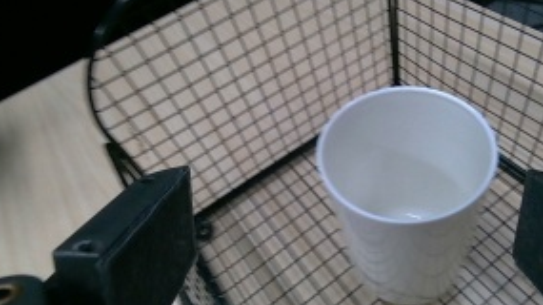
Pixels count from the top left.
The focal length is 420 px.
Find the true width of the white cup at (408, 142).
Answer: Maybe 6.6 centimeters.
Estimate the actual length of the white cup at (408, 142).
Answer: close to 10.0 centimeters
